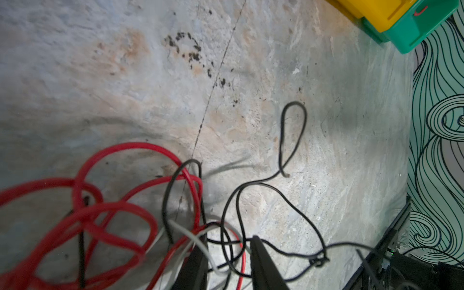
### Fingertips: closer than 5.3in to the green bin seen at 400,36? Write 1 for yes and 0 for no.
0

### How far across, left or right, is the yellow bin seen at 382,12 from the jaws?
17.3cm right

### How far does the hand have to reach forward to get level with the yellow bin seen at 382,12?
16.0cm

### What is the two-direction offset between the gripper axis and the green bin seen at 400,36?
24.1cm right; 11.7cm up

